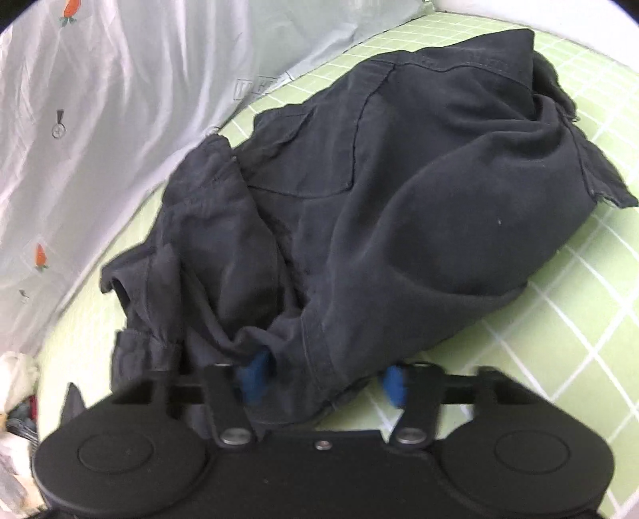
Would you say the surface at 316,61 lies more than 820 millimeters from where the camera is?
no

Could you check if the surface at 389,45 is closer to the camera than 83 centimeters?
yes

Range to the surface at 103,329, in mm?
328 millimeters

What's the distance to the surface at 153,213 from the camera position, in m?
0.412 meters

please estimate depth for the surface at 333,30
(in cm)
38.5 centimeters

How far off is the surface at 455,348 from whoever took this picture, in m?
0.146 meters

